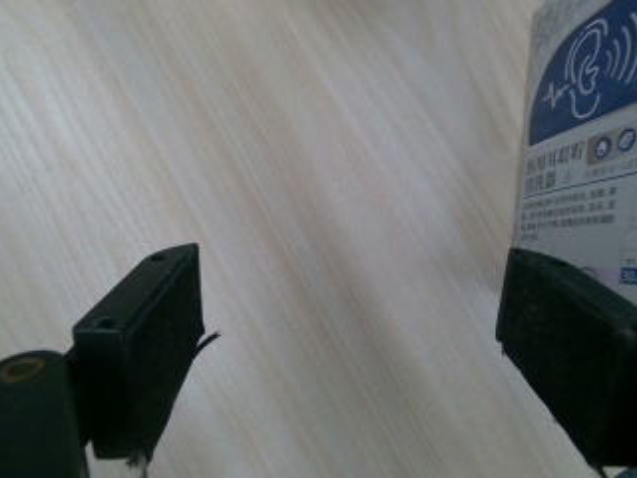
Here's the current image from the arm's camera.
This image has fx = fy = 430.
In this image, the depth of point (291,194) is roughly 7.8 in.
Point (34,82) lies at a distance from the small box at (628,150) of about 9.2 in.
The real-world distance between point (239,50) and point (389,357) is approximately 6.2 in.
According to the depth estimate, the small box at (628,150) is 5.5 in from the camera.
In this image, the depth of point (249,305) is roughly 7.7 in.
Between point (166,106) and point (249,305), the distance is 3.8 in.
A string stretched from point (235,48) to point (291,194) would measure 2.8 in.
